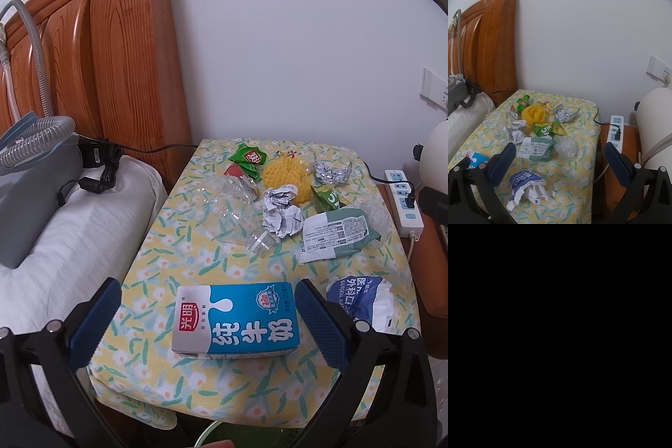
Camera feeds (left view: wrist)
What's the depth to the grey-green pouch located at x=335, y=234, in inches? 8.9 inches.
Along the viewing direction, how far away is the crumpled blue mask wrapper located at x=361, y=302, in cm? 15.6 centimeters.
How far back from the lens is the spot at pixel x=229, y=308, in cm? 16.7 centimeters.
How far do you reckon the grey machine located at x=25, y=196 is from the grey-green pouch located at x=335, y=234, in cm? 41.1 centimeters.
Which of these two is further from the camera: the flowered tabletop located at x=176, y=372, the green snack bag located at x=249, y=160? The green snack bag.
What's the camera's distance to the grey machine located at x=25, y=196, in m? 0.197 meters.
